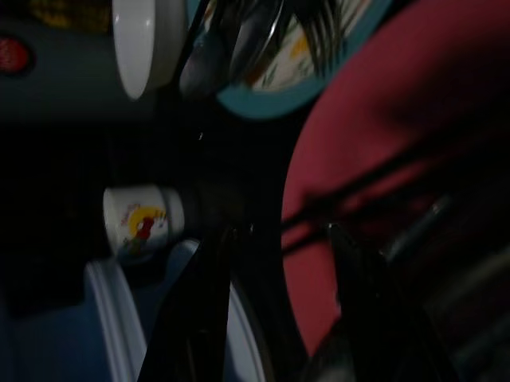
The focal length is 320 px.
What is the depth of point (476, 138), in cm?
11.8
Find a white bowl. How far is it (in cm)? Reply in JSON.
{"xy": [154, 59], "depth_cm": 28.1}
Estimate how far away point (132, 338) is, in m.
0.227
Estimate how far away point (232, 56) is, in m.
0.216
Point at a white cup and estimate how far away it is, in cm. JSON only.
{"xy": [144, 215], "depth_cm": 35.7}
